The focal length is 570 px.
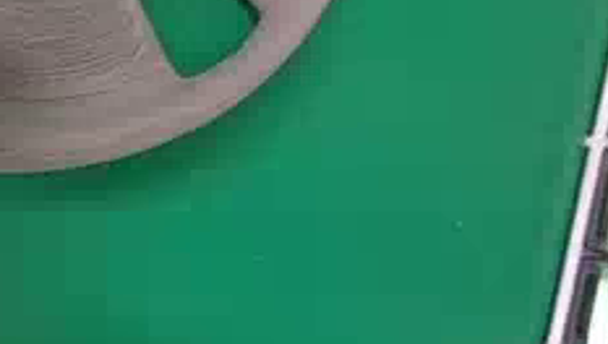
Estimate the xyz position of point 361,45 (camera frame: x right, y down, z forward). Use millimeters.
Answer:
(31, -70, 315)

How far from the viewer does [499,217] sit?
391 millimetres

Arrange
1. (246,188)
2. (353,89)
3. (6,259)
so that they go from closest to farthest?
1. (6,259)
2. (246,188)
3. (353,89)

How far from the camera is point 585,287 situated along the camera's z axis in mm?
408

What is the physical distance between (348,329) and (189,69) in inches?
6.74

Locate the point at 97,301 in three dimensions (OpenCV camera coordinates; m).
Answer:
(-0.090, 0.056, 0.240)

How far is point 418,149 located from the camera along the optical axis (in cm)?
34.5

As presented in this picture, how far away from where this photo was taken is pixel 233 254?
0.277m

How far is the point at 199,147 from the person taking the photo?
0.859 ft

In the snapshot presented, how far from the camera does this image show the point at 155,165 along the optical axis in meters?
0.249

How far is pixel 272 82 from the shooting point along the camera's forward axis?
0.283 metres

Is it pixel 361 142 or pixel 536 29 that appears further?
pixel 536 29

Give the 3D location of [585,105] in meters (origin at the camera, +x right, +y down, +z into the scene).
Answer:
(0.205, -0.049, 0.434)

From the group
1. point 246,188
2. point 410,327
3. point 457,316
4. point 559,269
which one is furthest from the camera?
point 559,269

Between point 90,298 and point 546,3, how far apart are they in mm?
352

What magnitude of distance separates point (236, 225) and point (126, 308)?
0.065 m

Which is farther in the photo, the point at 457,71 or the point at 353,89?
the point at 457,71

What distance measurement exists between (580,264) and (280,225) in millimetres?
241

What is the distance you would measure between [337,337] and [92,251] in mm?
149

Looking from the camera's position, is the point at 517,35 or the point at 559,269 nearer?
the point at 517,35

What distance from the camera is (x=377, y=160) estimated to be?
32.7cm

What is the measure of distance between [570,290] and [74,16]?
0.371m

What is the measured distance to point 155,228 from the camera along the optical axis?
0.827 feet
